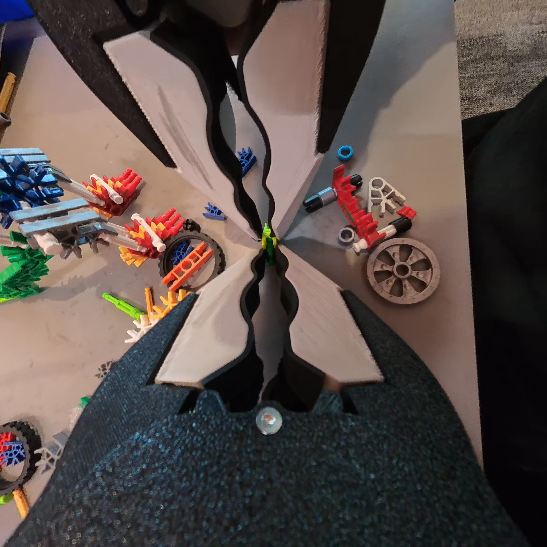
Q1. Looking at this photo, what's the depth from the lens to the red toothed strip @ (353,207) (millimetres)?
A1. 138 millimetres

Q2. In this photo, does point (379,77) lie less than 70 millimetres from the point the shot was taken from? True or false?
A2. false

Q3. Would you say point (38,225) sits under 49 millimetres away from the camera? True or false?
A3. false

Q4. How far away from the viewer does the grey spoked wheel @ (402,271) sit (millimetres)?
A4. 135 millimetres

